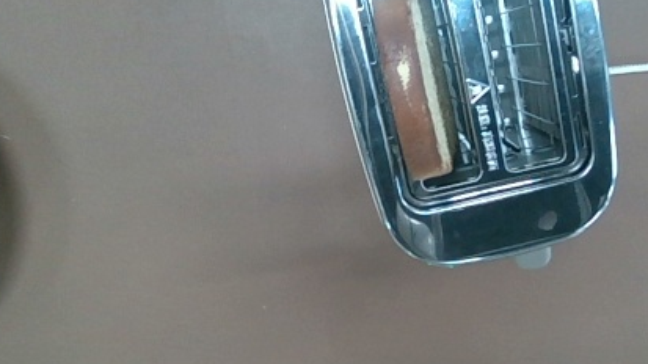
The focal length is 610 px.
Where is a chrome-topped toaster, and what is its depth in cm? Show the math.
Position in the image: (504, 229)
Edge pixels: (340, 75), (600, 15)
Size in the image = sqrt((600 - 340)**2 + (75 - 15)**2) = 267 px
Actual size ~ 15.4 cm
Depth = focal length * actual size / size in the image = 610 * 15.4 / 267 = 35.2 cm
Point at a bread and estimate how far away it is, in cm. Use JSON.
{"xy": [418, 83], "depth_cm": 30.5}
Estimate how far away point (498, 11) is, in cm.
44.9
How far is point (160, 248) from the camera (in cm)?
57.0
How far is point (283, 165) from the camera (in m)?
0.552
